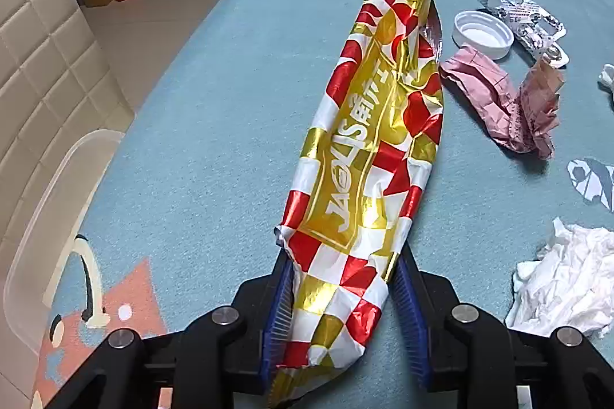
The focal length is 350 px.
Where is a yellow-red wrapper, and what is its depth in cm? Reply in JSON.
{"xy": [368, 154], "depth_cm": 13.0}
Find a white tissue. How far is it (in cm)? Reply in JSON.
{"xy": [574, 278], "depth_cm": 9.9}
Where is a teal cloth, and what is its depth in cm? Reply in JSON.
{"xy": [193, 190], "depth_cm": 14.8}
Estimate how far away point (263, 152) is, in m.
0.160
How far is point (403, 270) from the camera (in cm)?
10.2
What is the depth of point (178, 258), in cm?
13.0
